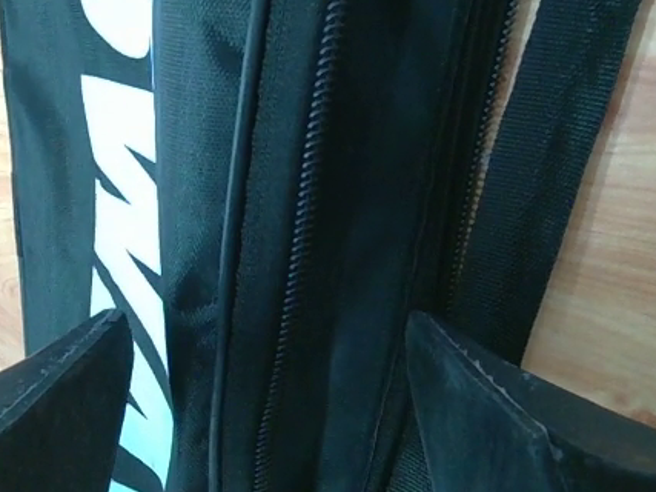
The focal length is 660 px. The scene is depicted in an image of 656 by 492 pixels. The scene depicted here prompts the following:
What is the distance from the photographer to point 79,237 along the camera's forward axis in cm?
19.9

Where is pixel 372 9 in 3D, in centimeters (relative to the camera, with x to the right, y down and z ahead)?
(0.7, -4.0, 11.2)

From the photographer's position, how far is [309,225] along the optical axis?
121 millimetres

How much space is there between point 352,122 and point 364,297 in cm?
3.7

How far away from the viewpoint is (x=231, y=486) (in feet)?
0.467

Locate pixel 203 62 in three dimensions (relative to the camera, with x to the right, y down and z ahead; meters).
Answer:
(-0.024, -0.035, 0.123)

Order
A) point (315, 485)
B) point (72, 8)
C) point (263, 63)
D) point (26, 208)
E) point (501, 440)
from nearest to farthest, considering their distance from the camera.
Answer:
point (501, 440) < point (263, 63) < point (315, 485) < point (72, 8) < point (26, 208)

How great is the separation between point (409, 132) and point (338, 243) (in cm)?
2.5

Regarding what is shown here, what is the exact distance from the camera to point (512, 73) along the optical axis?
127 mm

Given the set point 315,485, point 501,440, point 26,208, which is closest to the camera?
point 501,440

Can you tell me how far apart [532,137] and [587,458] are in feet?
0.245

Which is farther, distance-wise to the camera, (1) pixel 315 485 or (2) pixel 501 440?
(1) pixel 315 485

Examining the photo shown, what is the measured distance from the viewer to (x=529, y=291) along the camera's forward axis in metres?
0.136

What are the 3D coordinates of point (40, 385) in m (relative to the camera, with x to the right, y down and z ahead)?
(-0.042, 0.020, 0.094)

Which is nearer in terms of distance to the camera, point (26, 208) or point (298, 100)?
point (298, 100)

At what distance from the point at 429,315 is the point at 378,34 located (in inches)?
2.22

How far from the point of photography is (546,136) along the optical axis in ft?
0.418

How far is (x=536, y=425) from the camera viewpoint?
0.083m

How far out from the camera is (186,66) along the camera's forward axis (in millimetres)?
126

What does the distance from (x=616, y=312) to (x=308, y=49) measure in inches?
3.02

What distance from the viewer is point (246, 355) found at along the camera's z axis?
5.14 inches

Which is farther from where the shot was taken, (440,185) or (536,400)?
(440,185)

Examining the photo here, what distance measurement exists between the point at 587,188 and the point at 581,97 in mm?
17
